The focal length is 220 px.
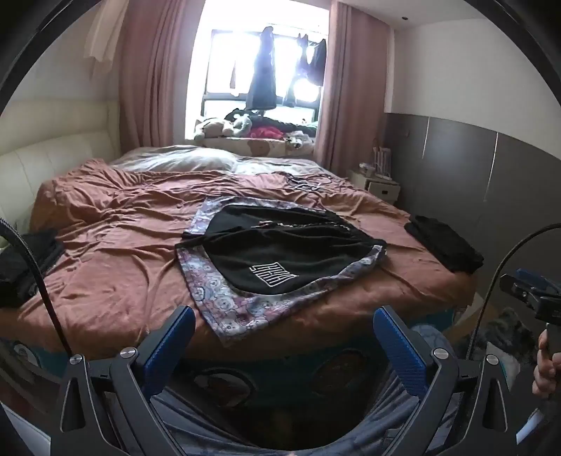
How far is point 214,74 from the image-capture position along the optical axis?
156.8cm

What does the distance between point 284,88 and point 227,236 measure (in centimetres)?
198.9

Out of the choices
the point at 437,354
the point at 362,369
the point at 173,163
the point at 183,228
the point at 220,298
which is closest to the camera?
the point at 437,354

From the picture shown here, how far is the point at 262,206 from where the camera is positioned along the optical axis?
77.2cm

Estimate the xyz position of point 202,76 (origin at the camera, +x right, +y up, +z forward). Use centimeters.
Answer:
(-73.4, 156.3, 149.7)

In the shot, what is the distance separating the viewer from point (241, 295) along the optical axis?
0.37 metres

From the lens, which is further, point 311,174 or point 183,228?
point 311,174

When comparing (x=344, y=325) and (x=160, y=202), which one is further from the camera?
(x=160, y=202)

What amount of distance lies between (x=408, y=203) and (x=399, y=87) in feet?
3.81

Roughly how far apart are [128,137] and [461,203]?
103.63 inches

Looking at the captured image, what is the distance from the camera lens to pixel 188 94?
137.6 cm

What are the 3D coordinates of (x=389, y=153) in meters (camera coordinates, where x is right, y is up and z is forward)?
(1.044, 0.861, 1.782)

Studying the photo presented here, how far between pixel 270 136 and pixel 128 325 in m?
1.89

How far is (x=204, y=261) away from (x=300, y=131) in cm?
181.3

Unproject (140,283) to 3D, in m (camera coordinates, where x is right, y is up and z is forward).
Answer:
(-0.280, -0.081, 0.363)

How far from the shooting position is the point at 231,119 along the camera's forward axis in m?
1.77

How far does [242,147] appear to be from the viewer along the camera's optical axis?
5.542ft

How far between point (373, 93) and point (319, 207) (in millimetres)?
1652

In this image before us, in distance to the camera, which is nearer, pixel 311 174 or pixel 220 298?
pixel 220 298

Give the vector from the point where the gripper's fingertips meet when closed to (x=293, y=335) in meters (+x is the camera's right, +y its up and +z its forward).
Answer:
(0.022, -0.116, 0.202)

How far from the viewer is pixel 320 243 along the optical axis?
0.53m

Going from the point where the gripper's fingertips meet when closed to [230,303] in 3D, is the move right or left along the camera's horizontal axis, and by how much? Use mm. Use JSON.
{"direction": "left", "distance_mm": 83}

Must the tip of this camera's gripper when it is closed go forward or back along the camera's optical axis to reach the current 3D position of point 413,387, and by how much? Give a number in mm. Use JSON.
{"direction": "back", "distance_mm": 63}

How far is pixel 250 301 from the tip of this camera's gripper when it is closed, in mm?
235

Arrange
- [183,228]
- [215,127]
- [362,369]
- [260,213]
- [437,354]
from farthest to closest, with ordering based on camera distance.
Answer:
[215,127] → [260,213] → [183,228] → [362,369] → [437,354]

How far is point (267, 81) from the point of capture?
1554 mm

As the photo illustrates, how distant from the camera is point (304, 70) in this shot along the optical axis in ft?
5.33
